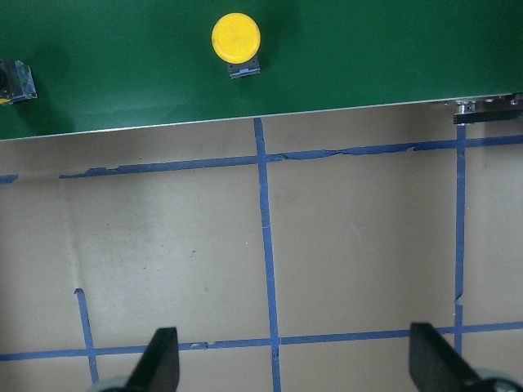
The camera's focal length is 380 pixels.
<question>what correction lines the end effector up with the red button? horizontal and vertical
In centimeters, please. Positive means right and down.</question>
<answer>(-25.4, -14.5)</answer>
<question>How far forward must the end effector still travel before its fingertips draw even with the red button in centimeters?</question>
<answer>22.4</answer>
